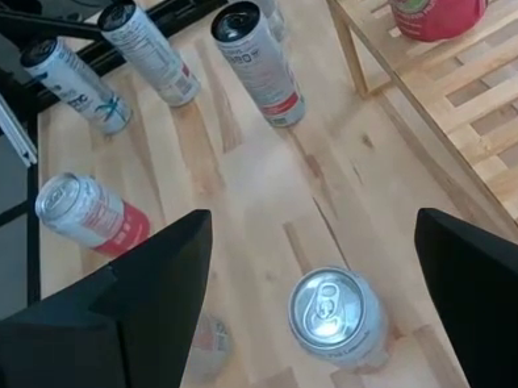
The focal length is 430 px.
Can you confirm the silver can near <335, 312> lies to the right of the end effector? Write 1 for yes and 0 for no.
1
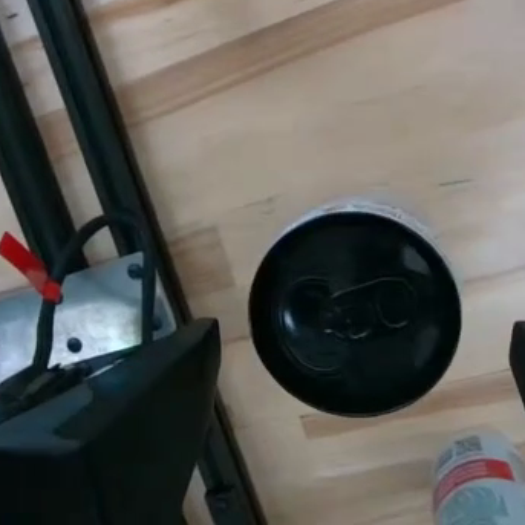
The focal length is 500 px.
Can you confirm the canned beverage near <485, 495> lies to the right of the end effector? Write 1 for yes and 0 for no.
1
